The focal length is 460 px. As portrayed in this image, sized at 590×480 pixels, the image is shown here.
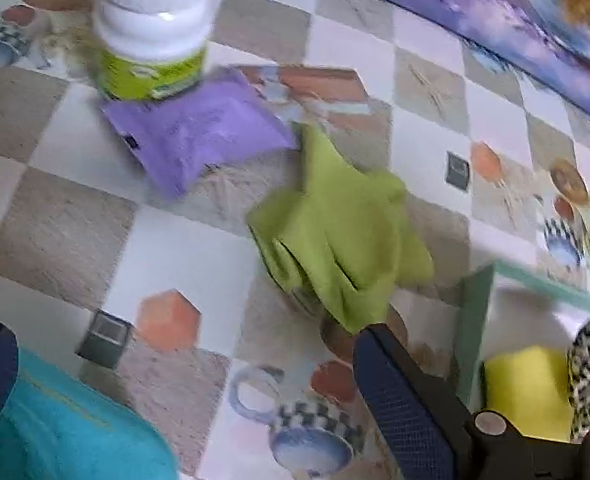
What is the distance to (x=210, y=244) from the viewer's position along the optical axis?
0.232 meters

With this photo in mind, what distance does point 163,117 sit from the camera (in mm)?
207

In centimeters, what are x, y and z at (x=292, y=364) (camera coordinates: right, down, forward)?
(0.0, 6.2, 22.6)

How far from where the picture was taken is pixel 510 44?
0.361 meters

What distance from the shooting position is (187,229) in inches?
9.08

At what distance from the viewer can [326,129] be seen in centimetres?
27.9

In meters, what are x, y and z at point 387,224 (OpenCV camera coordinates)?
(0.049, -0.007, 0.242)

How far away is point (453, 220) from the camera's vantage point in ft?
0.945

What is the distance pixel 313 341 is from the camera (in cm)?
23.3

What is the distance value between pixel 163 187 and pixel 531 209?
26.7 cm

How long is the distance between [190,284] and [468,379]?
155mm

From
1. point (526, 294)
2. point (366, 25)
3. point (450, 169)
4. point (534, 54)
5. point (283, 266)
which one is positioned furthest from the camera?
point (534, 54)

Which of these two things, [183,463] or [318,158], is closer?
[183,463]

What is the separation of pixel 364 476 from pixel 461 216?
16.9 centimetres

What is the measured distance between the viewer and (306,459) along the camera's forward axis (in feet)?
0.698

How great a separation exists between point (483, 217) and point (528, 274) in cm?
5.6

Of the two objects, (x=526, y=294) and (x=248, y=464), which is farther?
(x=526, y=294)

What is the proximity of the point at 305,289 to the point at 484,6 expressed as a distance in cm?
29.1

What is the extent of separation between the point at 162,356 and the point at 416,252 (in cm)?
14.6

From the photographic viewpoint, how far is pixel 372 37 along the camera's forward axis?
1.062ft

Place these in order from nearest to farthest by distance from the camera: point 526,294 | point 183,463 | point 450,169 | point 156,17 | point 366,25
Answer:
point 156,17 → point 183,463 → point 526,294 → point 450,169 → point 366,25

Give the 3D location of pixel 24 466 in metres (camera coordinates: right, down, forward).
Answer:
(-0.070, 0.065, 0.100)
